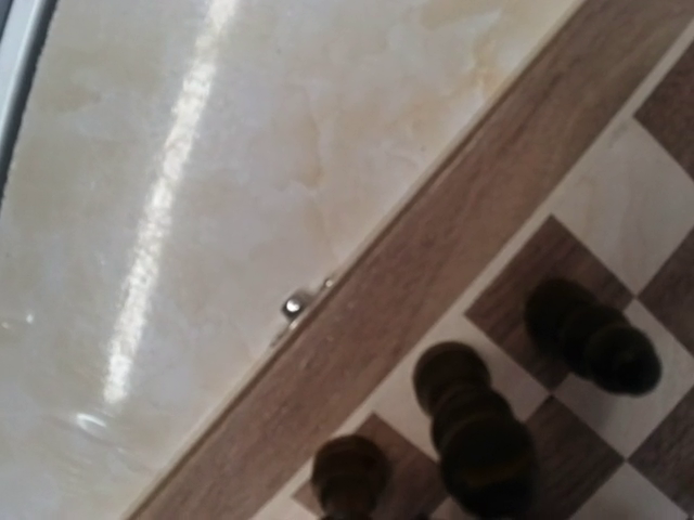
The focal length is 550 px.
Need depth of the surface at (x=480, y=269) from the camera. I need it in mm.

The surface at (x=480, y=269) has a depth from the camera of 123 mm.

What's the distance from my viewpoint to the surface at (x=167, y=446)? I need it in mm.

The range from the camera to the surface at (x=167, y=446) is 155 mm.

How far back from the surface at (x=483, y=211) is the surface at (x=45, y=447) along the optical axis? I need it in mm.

The range offset of the surface at (x=45, y=447) beyond the surface at (x=483, y=211) is 35 mm.

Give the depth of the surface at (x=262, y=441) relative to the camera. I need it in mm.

The surface at (x=262, y=441) appears at a camera distance of 129 mm.

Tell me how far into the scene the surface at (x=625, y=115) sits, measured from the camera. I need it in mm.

As far as I can tell, the surface at (x=625, y=115) is 117 mm from the camera.

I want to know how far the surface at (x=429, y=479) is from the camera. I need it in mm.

The surface at (x=429, y=479) sits 129 mm from the camera.

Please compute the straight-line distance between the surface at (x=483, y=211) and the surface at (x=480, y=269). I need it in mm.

A straight line from the surface at (x=483, y=211) to the surface at (x=480, y=269) would be 13 mm long.

